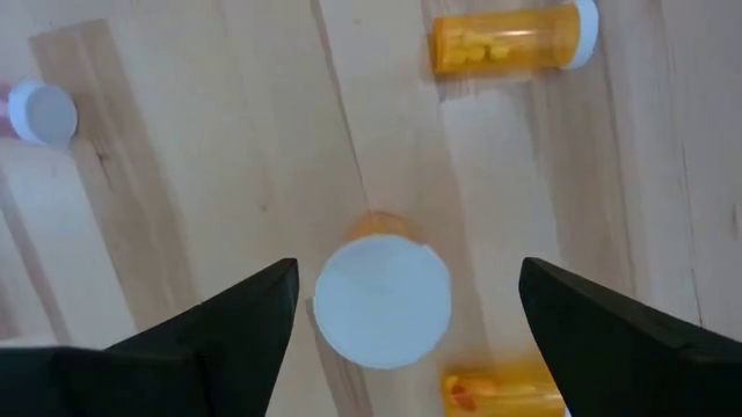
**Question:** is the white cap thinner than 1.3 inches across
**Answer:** no

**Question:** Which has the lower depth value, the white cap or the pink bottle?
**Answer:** the white cap

